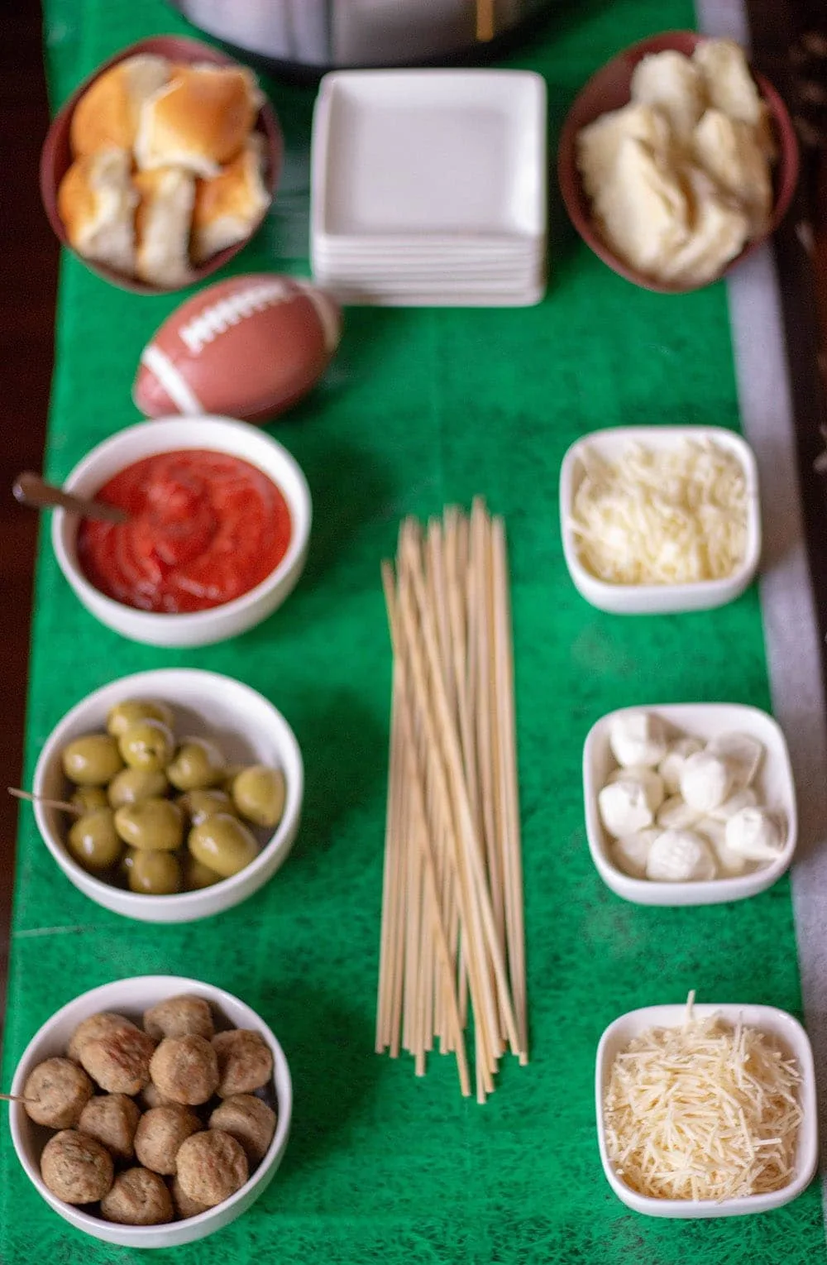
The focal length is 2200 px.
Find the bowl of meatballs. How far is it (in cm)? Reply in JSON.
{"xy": [150, 1109], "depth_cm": 91.7}
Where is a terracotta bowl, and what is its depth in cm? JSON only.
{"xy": [619, 96], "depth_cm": 118.5}
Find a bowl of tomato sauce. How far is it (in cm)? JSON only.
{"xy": [186, 530], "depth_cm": 106.6}
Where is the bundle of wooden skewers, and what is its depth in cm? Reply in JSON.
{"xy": [451, 802], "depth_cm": 103.4}
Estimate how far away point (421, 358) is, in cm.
116.2
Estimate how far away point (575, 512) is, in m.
1.066
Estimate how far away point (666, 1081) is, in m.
0.930
